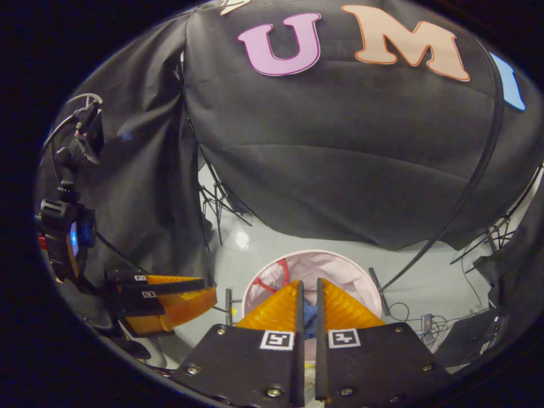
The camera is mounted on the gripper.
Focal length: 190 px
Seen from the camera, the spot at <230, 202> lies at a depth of 1145 mm.
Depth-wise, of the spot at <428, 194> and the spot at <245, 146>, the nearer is the spot at <428, 194>.
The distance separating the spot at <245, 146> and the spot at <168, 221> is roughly 531 mm.
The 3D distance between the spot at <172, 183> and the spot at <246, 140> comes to 401 mm.
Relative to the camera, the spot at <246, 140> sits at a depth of 695 mm.
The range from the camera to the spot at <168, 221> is 758 mm.
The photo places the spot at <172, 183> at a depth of 739 mm.
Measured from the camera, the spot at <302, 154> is 628 mm away.
